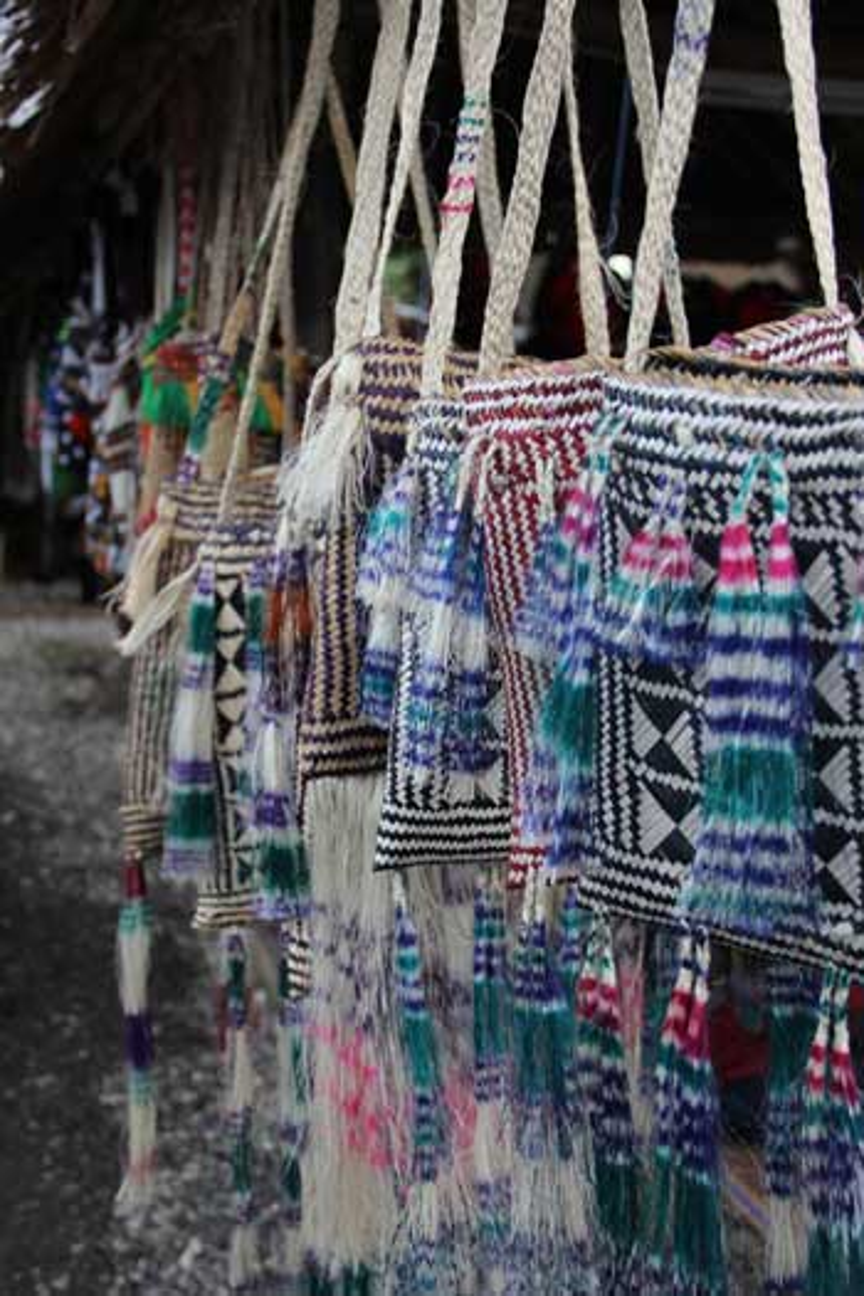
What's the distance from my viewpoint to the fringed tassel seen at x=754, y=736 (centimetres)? 80.9 centimetres
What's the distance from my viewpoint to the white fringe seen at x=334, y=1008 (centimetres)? 112.6 centimetres
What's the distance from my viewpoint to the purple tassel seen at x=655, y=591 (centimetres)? 83.8 centimetres
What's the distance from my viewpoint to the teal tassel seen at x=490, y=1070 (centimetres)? 104.1 centimetres
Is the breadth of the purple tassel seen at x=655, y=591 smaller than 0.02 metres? no
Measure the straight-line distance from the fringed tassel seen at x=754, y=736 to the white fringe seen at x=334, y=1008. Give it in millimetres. 397 millimetres
